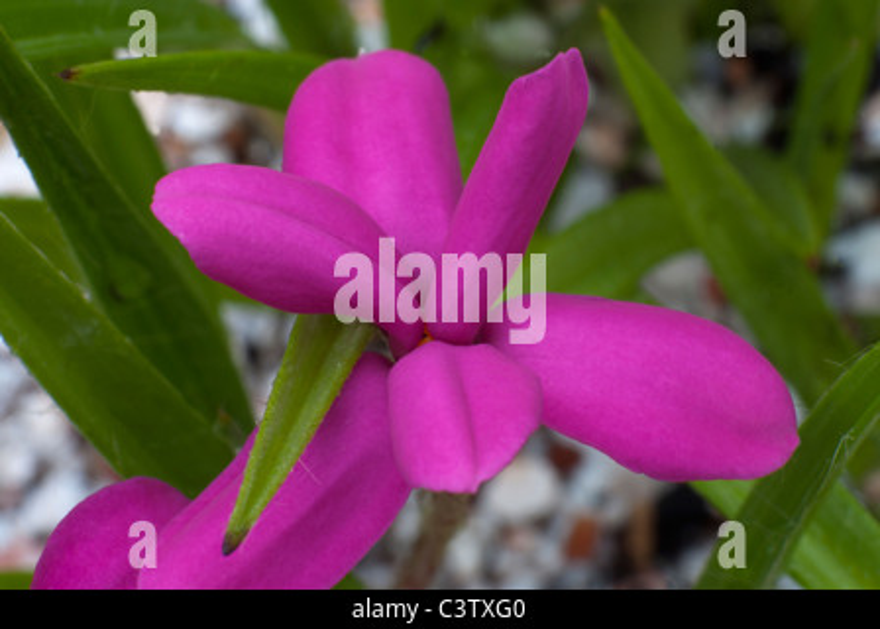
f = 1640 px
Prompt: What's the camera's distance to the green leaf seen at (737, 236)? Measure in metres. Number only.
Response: 0.09

